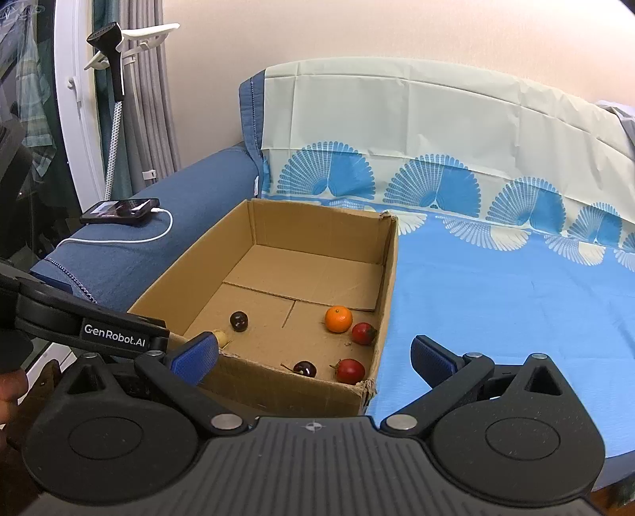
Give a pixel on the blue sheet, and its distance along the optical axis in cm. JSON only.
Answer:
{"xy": [515, 301], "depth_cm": 47.4}

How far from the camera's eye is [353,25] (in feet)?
2.254

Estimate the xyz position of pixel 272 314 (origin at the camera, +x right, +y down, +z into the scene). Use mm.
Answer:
(-66, 74, 448)

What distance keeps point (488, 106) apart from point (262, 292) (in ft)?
2.394

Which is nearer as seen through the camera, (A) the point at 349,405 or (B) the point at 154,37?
(A) the point at 349,405

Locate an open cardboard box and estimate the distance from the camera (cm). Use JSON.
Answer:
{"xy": [391, 285], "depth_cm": 33.8}

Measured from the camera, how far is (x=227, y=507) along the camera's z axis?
1.31 inches

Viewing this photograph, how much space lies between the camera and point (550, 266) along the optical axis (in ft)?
1.809

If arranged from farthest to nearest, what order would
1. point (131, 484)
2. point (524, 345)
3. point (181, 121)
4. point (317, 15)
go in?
1. point (181, 121)
2. point (317, 15)
3. point (524, 345)
4. point (131, 484)

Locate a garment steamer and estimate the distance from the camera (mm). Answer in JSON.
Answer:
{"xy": [113, 67], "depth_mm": 570}

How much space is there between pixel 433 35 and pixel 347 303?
83.2 cm

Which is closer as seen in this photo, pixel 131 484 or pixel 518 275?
pixel 131 484

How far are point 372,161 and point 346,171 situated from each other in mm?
74

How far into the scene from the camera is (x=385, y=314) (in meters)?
0.298

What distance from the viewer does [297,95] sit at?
71.9 centimetres

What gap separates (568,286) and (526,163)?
0.357 m

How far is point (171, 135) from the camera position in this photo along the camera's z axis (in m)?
1.026

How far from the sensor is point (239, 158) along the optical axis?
76.9 centimetres

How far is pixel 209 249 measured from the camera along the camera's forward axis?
1.492 ft

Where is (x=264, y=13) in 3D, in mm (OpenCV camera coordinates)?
(-171, -845, 714)
